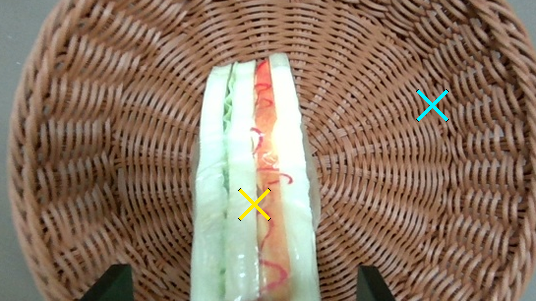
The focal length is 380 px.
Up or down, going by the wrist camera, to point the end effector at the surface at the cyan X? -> up
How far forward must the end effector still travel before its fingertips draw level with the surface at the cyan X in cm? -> 9.3 centimeters
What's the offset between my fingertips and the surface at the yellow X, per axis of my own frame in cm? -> 0.3 centimeters to the right, 3.3 centimeters up, 0.8 centimeters back
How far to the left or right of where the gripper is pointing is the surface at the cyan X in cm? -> 11.3 centimeters to the right
